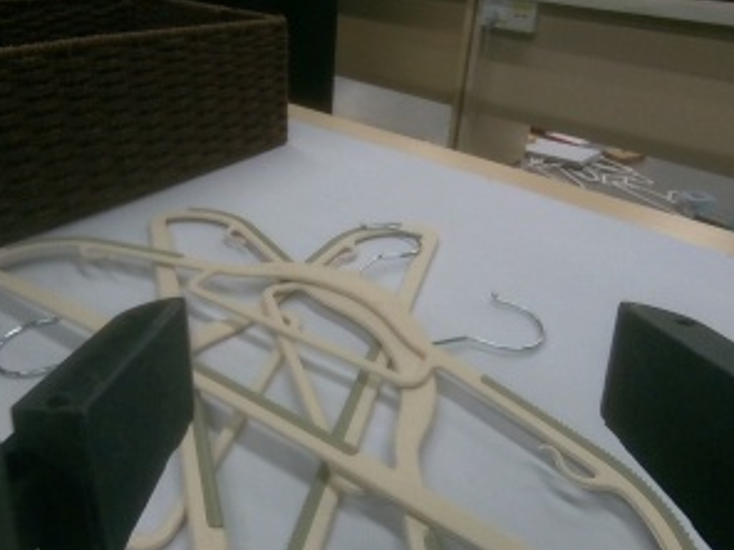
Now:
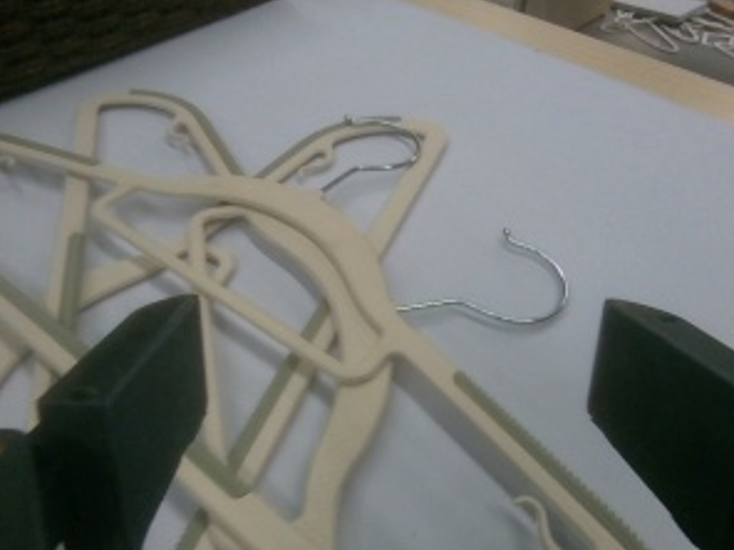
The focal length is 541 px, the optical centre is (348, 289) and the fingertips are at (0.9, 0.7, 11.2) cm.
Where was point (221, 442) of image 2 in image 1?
[326, 426]
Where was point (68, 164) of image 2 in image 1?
[158, 258]
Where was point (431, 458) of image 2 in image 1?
[474, 432]
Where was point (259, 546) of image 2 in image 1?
[374, 481]
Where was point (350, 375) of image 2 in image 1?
[408, 381]
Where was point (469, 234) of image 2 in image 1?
[467, 297]
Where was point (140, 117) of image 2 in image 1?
[199, 228]
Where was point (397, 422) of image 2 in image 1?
[445, 415]
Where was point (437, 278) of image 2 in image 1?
[451, 325]
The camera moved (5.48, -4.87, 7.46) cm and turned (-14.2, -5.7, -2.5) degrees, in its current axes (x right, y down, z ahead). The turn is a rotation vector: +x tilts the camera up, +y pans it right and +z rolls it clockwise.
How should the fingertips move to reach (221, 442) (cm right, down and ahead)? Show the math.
Same point in image 1: (326, 426)
Lens distortion: small
With the camera's turn undone = (326, 426) rotated by (14.2, 5.7, 2.5) degrees = (377, 289)
Shift in x = 377 − 221 = 156 px
Pixels from centre = 377 − 348 = 29 px
Depth = (focal length × move right − pixels from centre × move ahead) ÷ shift = (541 × 5.48 − 29 × 7.46) ÷ 156 = (2964.68 − 216.34) ÷ 156 = 2748.34 ÷ 156 = 17.6 cm
Right of the camera = (x − centre x) × depth ÷ focal length = (221 − 348) × 17.6 ÷ 541 = -4.1 cm
Down from the camera = (y − centre y) × depth ÷ focal length = (442 − 289) × 17.6 ÷ 541 = 5.0 cm
Offset = (right, down, depth) − fingertips = (-4.1, 5.0, 17.6) − (0.9, 0.7, 11.2) = (-5.0, 4.3, 6.4) cm
Is that point where the fingertips would close? no
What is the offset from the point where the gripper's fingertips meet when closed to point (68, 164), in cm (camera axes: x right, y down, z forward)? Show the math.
Same point in image 1: (158, 258)
Lens distortion: small
With the camera's turn undone = (158, 258) rotated by (14.2, 5.7, 2.5) degrees = (214, 114)
Shift in x = 214 − 68 = 146 px
Pixels from centre = 214 − 348 = -134 px
Depth = (focal length × move right − pixels from centre × move ahead) ÷ shift = (541 × 5.48 − (-134) × 7.46) ÷ 146 = (2964.68 − (-999.64)) ÷ 146 = 3964.32 ÷ 146 = 27.2 cm
Right of the camera ≈ -14.3 cm
Down from the camera ≈ -6.3 cm
Offset = (right, down, depth) − fingertips = (-14.3, -6.3, 27.2) − (0.9, 0.7, 11.2) = (-15.2, -7.0, 16.0) cm
Is that point where the fingertips would close? no
